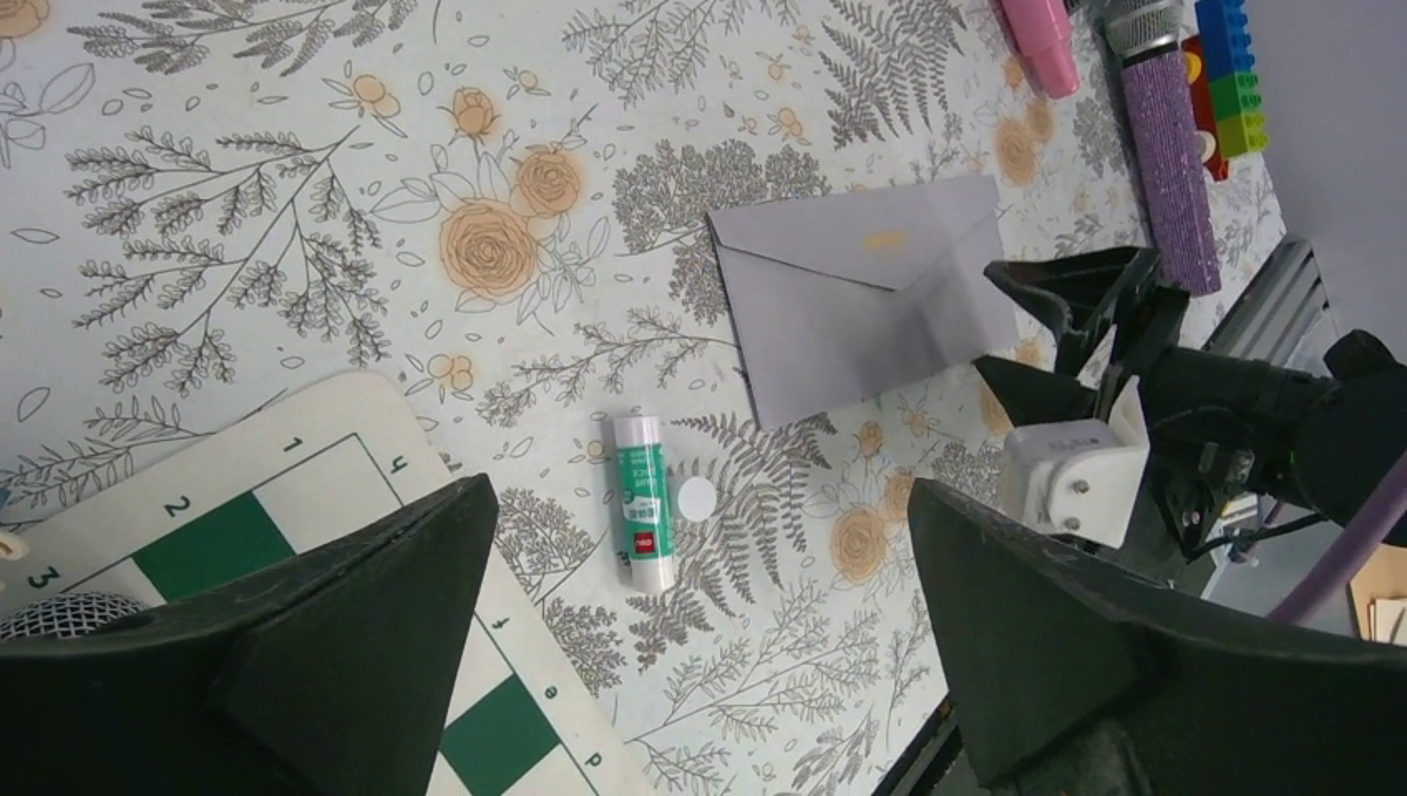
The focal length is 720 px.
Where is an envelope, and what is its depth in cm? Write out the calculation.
Pixel: (866, 305)
Endpoints: (851, 195), (881, 392)
Apparent size = sqrt((881 - 851)**2 + (392 - 195)**2) = 199 px
Physical size ~ 11.0 cm
Distance = focal length * physical size / apparent size = 720 * 11.0 / 199 = 39.8 cm
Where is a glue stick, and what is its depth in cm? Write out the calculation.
Pixel: (637, 430)
Endpoints: (637, 417), (653, 592)
Apparent size = sqrt((653 - 637)**2 + (592 - 417)**2) = 176 px
Physical size ~ 7.4 cm
Distance = focal length * physical size / apparent size = 720 * 7.4 / 176 = 30.3 cm
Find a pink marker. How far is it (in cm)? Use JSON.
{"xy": [1052, 67], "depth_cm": 47.3}
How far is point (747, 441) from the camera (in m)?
0.347
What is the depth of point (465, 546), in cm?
13.3
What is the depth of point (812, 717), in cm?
35.9
